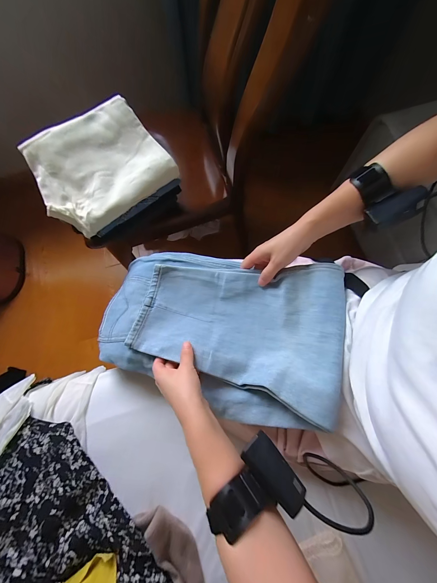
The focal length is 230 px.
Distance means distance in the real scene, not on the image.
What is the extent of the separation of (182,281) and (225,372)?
0.179 m

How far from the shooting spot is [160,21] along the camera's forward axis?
2.556ft

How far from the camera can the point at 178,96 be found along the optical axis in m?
1.080

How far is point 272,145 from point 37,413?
2.963 feet

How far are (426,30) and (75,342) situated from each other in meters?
1.438

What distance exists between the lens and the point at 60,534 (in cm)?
35.5

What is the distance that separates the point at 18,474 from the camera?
37.7 centimetres

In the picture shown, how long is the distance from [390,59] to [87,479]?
111.0cm

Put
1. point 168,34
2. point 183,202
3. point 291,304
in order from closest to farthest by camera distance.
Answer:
point 291,304 < point 183,202 < point 168,34

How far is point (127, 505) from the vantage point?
14.75 inches

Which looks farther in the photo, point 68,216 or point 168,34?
point 168,34

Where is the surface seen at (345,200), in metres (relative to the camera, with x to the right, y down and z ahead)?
(0.178, -0.128, 0.317)

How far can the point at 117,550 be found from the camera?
13.48 inches

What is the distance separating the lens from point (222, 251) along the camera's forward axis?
1.138m

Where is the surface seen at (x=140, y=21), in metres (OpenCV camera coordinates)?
(-0.281, -0.967, 0.811)

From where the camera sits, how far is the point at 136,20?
31.97 inches

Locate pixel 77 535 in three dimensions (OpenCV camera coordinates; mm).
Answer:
(-215, 372, 345)

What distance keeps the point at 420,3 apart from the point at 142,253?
1.052 m

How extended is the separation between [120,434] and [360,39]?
0.912 meters

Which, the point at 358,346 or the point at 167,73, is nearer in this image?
the point at 358,346

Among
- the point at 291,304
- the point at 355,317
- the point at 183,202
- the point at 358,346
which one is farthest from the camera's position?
the point at 183,202

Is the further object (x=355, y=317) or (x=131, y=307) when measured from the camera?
(x=131, y=307)

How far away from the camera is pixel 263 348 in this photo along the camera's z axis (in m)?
0.371
